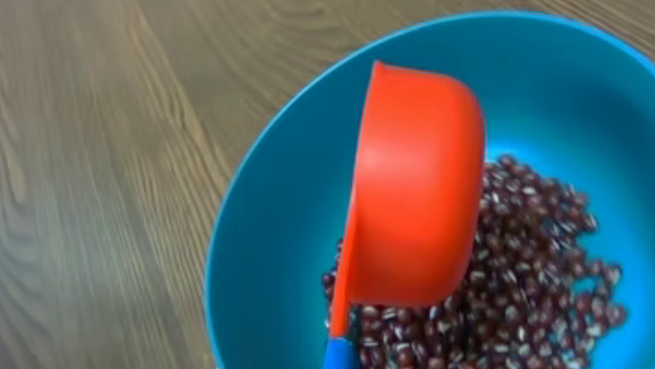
What distance separates pixel x=139, y=211 from pixel x=288, y=334? Report lengths in mm.
230

What distance separates pixel x=307, y=71 from pixel x=565, y=170? Report lengths in mm.
225

What distance separates pixel x=288, y=283 from pixel x=327, y=15? Report lengths in mm.
255

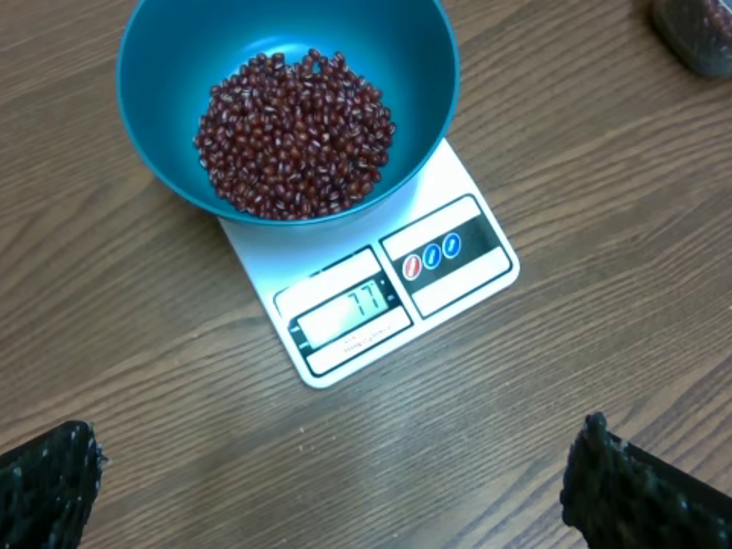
What distance separates pixel x=177, y=487 from pixel x=609, y=176? Report lengths in mm.
345

What distance separates pixel x=52, y=264 from pixel x=125, y=471? Report lengths in mm.
141

What distance separates pixel x=139, y=35 from pixel x=99, y=354? Report lengths in mm.
186

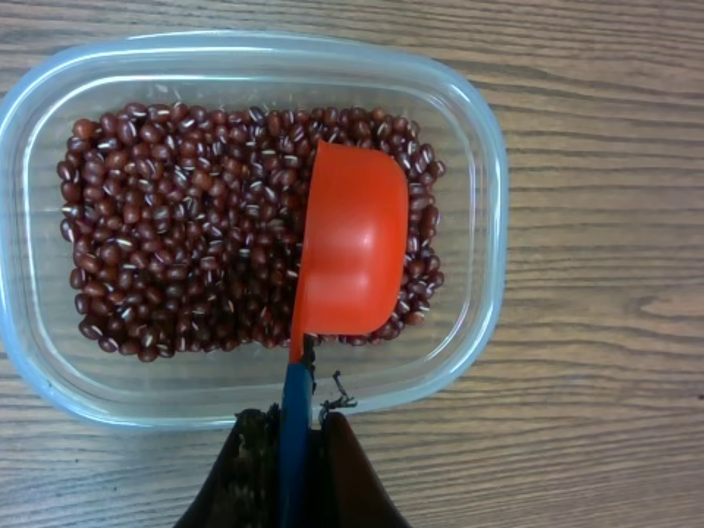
What distance separates pixel x=666, y=82 from pixel x=239, y=335? Report lengths in mm.
258

What distance separates pixel x=235, y=299 from pixel x=140, y=68? Report lengths in mm.
89

What distance separates pixel x=282, y=56 from pixel x=12, y=148? Report lengths in mm.
78

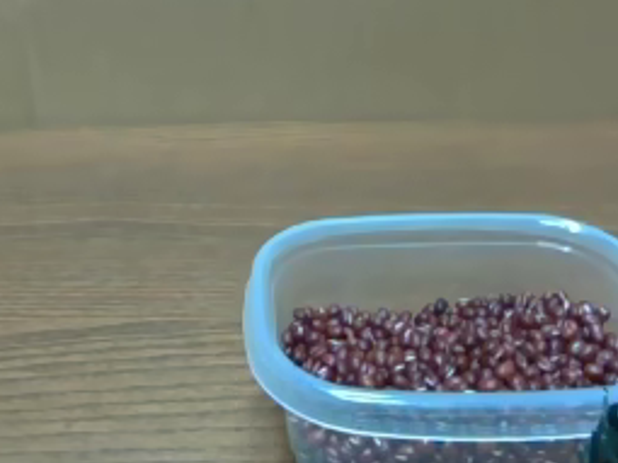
What distance separates pixel x=435, y=192 from pixel x=379, y=282? Report lengths in mm.
184

What distance separates pixel x=541, y=355 from pixel x=294, y=277? Report lengths in mm.
102

What distance separates pixel x=590, y=355 from pixel x=393, y=187? Report lengths in mm.
234

